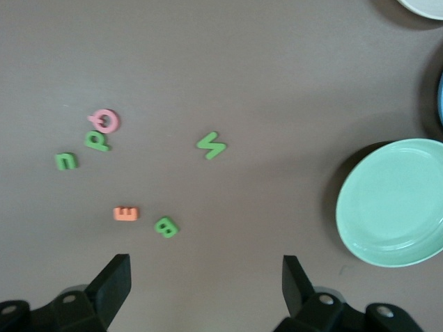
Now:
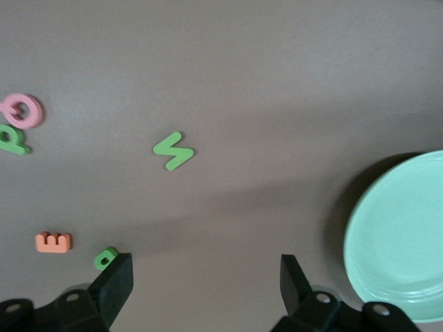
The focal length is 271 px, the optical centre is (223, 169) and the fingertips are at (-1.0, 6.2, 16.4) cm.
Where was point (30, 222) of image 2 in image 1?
[110, 199]
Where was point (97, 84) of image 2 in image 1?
[155, 98]
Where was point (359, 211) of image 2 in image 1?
[348, 185]
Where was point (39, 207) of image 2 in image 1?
[116, 188]
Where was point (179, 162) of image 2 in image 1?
[215, 153]
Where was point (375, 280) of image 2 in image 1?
[361, 237]
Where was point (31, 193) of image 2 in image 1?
[111, 178]
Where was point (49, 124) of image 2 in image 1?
[123, 129]
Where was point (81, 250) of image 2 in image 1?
[146, 219]
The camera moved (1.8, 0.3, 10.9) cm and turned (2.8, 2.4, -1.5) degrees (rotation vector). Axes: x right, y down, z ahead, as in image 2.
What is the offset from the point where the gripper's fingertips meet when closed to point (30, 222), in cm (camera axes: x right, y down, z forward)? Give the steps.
In image 1: (110, 199)
Lens distortion: small
Without the rotation = (110, 199) rotated by (-2.8, -2.4, 1.5) degrees = (95, 210)
Parallax in x = 95 - 30 = 65 px
Pixels from centre = 95 - 223 = -128 px
Depth = (focal length * move right - pixels from centre * move ahead) / parallax = (271 * 1.8 - (-128) * 10.9) / 65 = (487.8 - (-1395.2)) / 65 = 1883 / 65 = 29.0 cm
Right of the camera ~ -20.9 cm
Down from the camera ~ 5.8 cm
Offset = (right, down, depth) - fingertips = (-20.9, 5.8, 29.0) - (-1.0, 6.2, 16.4) = (-19.9, -0.4, 12.6) cm
Would closing now pinch that exact spot? no
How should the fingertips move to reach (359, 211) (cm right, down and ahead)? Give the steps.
In image 1: (348, 185)
Lens distortion: small
Without the rotation = (348, 185) rotated by (-2.8, -2.4, 1.5) degrees = (334, 201)
Parallax in x = 334 - 359 = -25 px
Pixels from centre = 334 - 223 = 111 px
Depth = (focal length * move right - pixels from centre * move ahead) / parallax = (271 * 1.8 - 111 * 10.9) / (-25) = (487.8 - 1209.9) / (-25) = -722.1 / (-25) = 28.9 cm
Right of the camera ~ 14.7 cm
Down from the camera ~ 4.5 cm
Offset = (right, down, depth) - fingertips = (14.7, 4.5, 28.9) - (-1.0, 6.2, 16.4) = (15.7, -1.7, 12.5) cm
Would closing now pinch that exact spot? no
